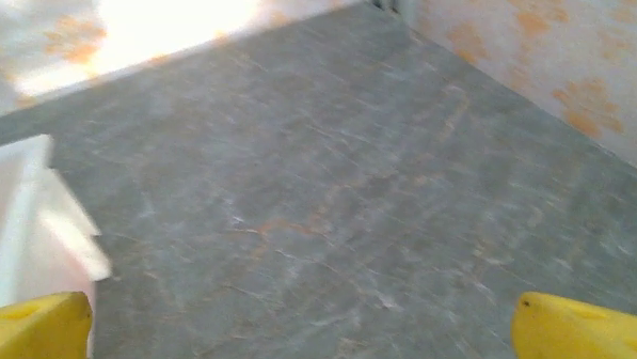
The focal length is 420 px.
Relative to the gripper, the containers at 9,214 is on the left.
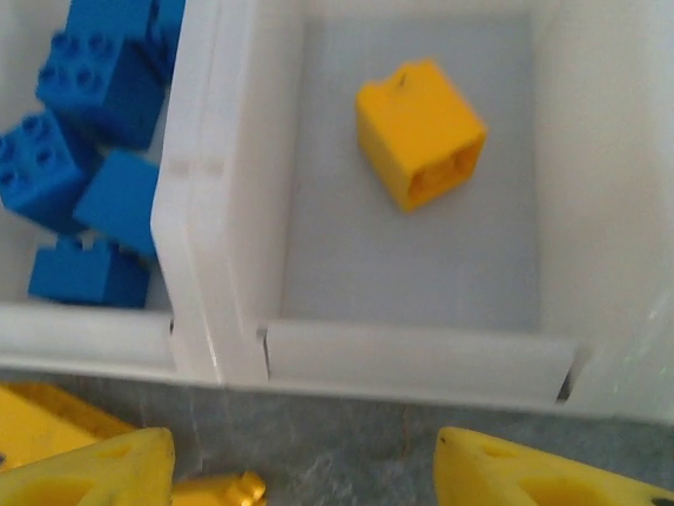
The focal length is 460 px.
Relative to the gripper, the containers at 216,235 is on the left.
